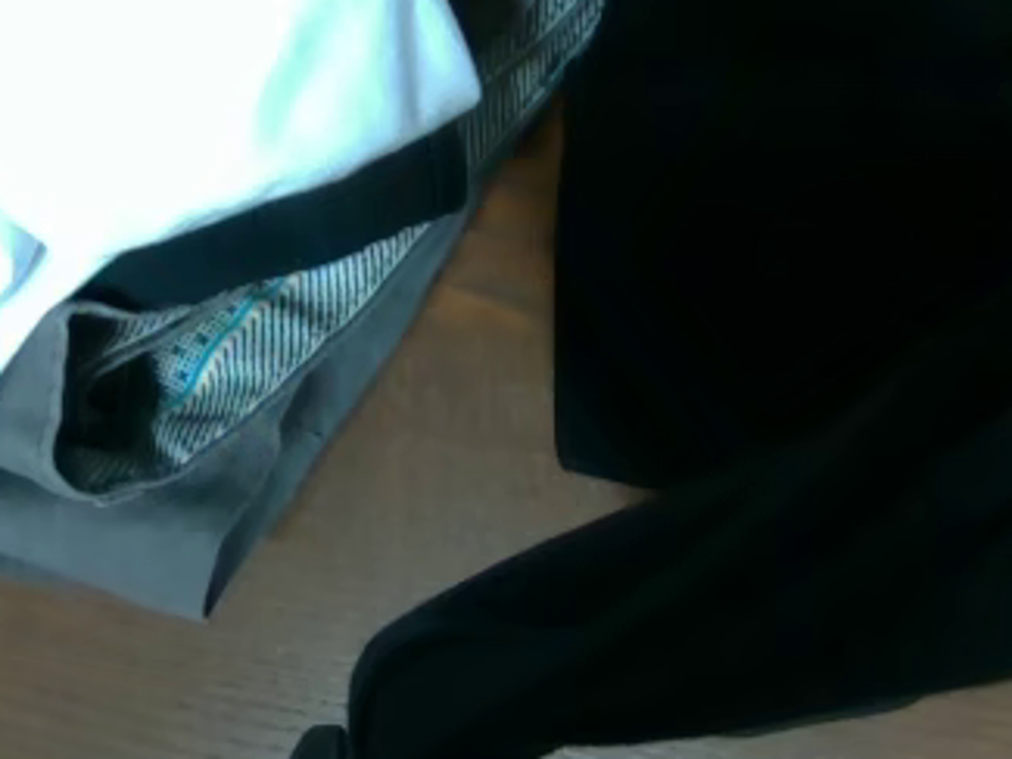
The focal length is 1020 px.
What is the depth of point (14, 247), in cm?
19.0
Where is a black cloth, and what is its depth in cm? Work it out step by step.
Position in the image: (309, 228)
Endpoints: (111, 303), (465, 164)
Apparent size = √((465 - 111)² + (303 - 164)²) = 380 px
Physical size ≈ 7.8 cm
Depth = focal length × physical size / apparent size = 1020 × 7.8 / 380 = 20.9 cm
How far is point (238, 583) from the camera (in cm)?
29.5
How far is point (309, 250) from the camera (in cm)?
21.4
